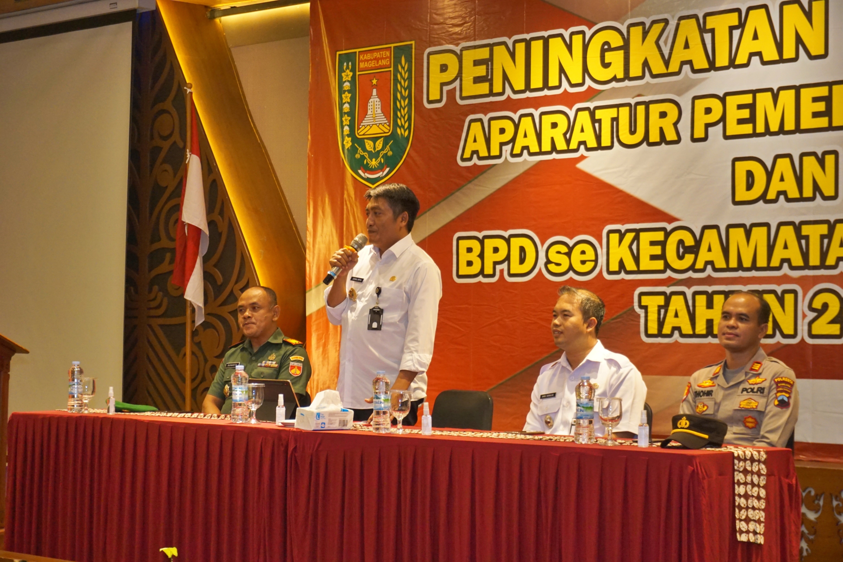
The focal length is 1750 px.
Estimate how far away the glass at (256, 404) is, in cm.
702.0
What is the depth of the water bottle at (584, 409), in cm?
609.7
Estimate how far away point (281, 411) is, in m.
7.006
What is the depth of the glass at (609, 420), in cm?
584.0
